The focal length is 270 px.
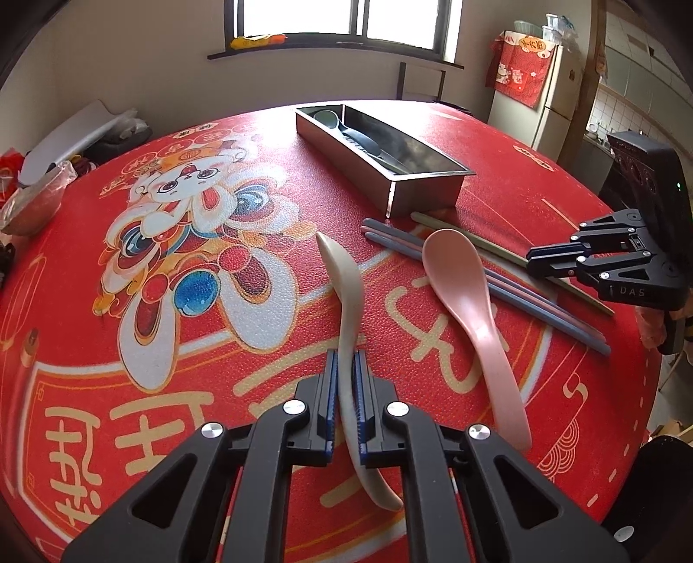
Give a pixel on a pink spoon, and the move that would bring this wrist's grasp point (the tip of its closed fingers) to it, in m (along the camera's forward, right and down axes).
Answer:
(472,312), offset (0.010, 0.074, -0.021)

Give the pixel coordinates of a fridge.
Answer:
(546,100)

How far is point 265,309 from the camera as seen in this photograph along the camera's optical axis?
0.501 ft

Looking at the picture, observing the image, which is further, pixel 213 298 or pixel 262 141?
pixel 262 141

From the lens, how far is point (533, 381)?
0.125 m

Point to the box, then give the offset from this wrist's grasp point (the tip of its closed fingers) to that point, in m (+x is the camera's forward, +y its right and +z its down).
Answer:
[416, 191], offset (0.071, 0.059, -0.114)

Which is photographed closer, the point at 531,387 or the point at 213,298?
the point at 531,387

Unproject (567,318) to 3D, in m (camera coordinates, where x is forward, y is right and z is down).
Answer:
(0.148, 0.167, 0.022)

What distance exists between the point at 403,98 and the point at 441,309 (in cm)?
165.7

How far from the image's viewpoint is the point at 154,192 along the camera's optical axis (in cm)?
24.8

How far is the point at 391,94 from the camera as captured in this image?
4.110 feet

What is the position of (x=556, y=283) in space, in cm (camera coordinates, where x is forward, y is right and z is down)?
(17.8, 18.4, -0.5)

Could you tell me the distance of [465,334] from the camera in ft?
0.479

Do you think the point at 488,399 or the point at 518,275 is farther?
the point at 518,275

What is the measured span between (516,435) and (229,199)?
0.281 m

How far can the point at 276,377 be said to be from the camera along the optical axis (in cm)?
12.6

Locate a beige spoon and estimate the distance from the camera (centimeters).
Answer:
(347,277), 13.0 centimeters

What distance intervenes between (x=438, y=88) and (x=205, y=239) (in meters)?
1.839

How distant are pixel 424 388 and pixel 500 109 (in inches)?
82.90

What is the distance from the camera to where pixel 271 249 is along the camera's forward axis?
18.6 centimetres

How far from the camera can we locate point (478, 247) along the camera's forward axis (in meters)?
0.200
